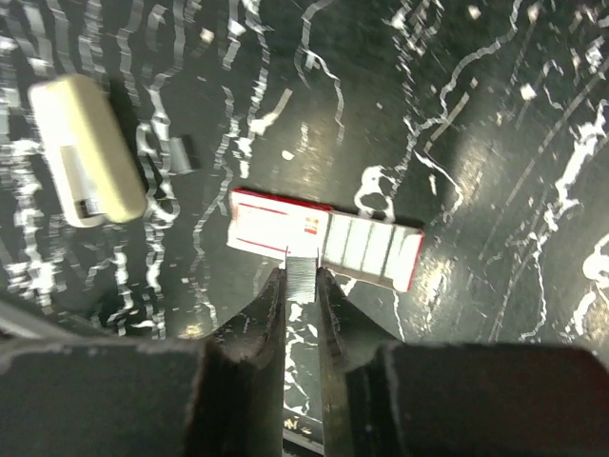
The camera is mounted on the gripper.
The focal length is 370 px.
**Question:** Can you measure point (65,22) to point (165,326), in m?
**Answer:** approx 0.241 m

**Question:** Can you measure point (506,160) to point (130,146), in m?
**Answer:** approx 0.252 m

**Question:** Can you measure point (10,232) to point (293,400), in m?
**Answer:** approx 0.303 m

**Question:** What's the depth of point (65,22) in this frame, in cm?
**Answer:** The depth is 26.4 cm.

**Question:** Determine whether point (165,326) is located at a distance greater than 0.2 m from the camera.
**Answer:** yes

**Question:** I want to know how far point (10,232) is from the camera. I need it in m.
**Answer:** Approximately 0.346 m.

